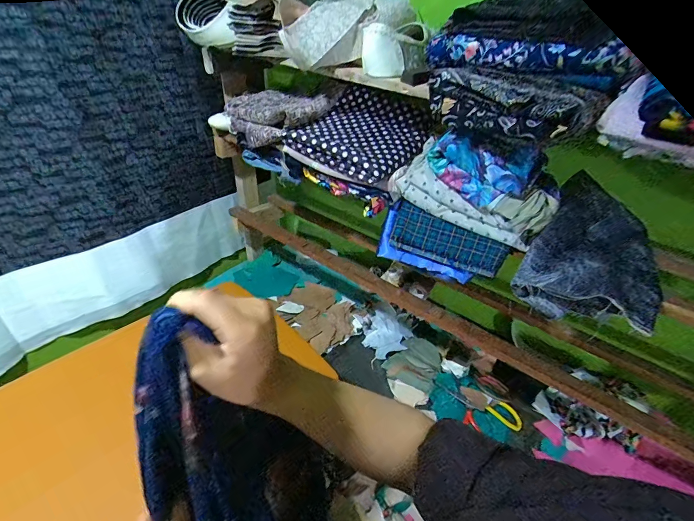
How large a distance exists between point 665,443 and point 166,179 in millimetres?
1235

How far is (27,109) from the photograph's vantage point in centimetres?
71.4

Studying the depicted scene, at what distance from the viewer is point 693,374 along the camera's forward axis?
68.2cm

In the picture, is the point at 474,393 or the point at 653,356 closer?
the point at 653,356

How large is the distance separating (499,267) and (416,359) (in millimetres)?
425

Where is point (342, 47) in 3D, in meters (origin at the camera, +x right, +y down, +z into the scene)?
(-0.008, -0.392, 0.660)

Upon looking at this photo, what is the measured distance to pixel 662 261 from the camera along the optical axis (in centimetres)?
60.7

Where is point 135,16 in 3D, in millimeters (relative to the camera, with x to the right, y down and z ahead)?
(-463, -533, 786)

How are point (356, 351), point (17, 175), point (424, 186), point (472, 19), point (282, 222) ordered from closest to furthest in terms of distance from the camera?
point (472, 19) → point (424, 186) → point (17, 175) → point (356, 351) → point (282, 222)

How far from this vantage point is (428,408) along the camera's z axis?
2.942ft

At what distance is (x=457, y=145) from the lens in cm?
59.5

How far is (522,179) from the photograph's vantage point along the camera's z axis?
58.9cm

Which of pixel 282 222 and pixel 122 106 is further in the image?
pixel 282 222

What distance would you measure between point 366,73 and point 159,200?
70.3 cm

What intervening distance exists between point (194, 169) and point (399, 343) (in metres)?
0.780

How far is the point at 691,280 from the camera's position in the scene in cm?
62.0

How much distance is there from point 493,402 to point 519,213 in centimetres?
51.7

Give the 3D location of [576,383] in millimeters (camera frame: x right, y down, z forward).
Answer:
(423, 226, 659)

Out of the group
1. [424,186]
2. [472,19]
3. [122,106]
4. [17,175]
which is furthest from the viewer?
[122,106]

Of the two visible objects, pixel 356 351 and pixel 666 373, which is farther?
pixel 356 351

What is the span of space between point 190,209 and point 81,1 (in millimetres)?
538

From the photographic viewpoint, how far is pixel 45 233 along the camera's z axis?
84.0cm

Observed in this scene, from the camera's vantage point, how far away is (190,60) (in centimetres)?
90.4
